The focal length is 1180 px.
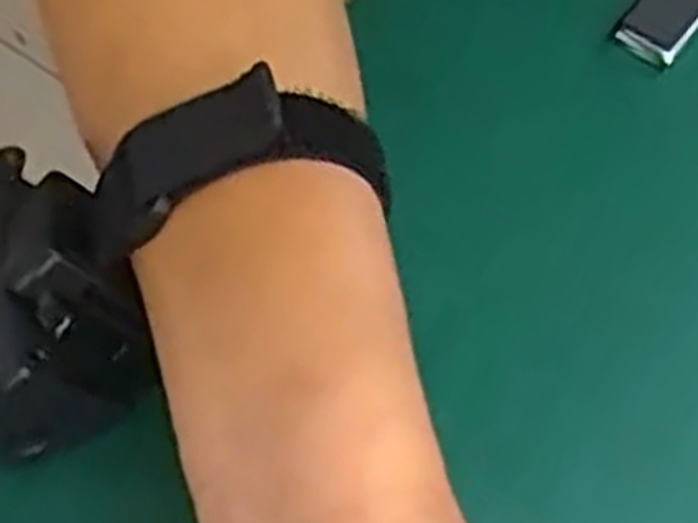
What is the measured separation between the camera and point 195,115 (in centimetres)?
26.4

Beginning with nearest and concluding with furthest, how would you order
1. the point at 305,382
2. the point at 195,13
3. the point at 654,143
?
1. the point at 305,382
2. the point at 195,13
3. the point at 654,143

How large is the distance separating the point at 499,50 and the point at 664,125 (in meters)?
0.06

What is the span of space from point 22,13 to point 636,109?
1038 millimetres

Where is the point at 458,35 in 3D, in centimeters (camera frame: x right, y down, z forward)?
(3.6, -7.3, 38.3)

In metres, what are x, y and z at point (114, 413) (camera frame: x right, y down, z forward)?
(-0.057, 0.037, 0.293)

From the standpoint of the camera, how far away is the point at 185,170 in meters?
0.26

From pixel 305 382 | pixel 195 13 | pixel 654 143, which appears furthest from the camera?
pixel 654 143

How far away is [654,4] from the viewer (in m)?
0.37

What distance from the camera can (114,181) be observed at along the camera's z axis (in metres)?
0.27

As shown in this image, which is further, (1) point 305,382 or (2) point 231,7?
(2) point 231,7

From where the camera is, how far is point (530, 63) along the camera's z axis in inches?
14.79

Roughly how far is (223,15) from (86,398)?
0.10m

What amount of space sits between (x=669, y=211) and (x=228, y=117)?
0.530ft

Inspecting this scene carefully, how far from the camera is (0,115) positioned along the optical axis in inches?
52.79

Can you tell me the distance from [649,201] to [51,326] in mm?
188

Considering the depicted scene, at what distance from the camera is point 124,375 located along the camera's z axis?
29.1 centimetres

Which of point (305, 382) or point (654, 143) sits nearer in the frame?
point (305, 382)

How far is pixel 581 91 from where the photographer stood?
0.37 metres

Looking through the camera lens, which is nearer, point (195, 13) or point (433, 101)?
point (195, 13)

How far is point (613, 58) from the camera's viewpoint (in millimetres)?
370

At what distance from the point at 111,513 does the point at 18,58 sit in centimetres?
110.6

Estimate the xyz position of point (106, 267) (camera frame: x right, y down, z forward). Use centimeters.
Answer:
(-5.5, 0.1, 27.5)
